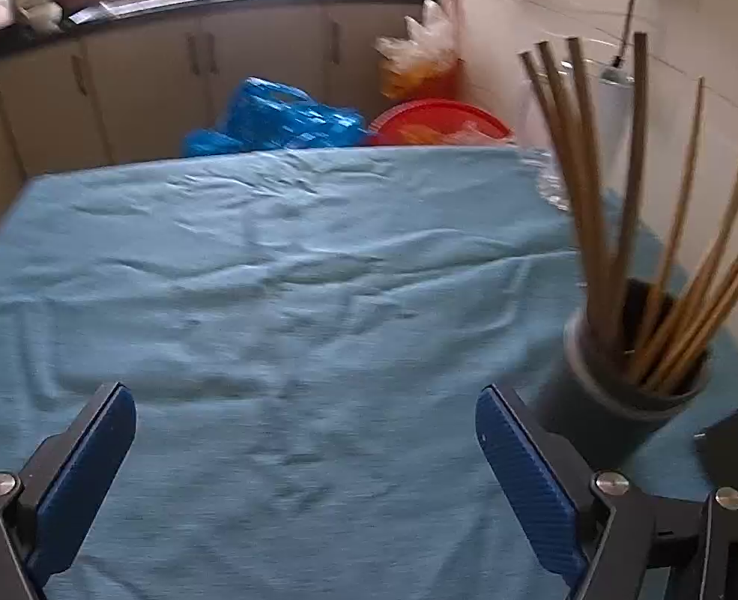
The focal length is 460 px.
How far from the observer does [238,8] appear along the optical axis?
41.90 inches

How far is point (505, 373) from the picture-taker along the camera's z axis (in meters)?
0.301

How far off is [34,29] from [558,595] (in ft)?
5.784

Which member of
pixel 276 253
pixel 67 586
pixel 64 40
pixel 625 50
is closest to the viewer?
pixel 67 586

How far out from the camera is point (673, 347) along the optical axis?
8.17 inches

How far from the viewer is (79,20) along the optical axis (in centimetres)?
100.4

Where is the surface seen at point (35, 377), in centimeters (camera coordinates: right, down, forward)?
(-22.9, 6.0, 25.8)

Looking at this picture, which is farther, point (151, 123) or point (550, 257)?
point (151, 123)

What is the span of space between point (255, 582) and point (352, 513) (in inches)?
2.48

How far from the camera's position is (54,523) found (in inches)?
2.36

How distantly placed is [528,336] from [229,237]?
0.847ft

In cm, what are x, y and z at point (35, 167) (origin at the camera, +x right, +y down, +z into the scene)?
(-111.7, -43.5, 121.0)

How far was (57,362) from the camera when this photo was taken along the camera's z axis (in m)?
0.270

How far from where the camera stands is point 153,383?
10.68 inches

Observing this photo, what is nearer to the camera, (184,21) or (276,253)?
(276,253)

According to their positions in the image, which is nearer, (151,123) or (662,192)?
(662,192)

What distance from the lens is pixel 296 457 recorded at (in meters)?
0.249

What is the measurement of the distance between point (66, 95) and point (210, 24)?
509mm

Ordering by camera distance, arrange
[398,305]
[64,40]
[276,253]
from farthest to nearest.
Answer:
1. [64,40]
2. [276,253]
3. [398,305]

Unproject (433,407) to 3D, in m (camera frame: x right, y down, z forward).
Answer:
(0.041, 0.067, 0.280)

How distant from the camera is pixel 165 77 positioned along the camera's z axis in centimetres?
114.2

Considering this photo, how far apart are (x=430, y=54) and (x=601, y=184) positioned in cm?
104.6

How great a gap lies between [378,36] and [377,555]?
1.344 meters
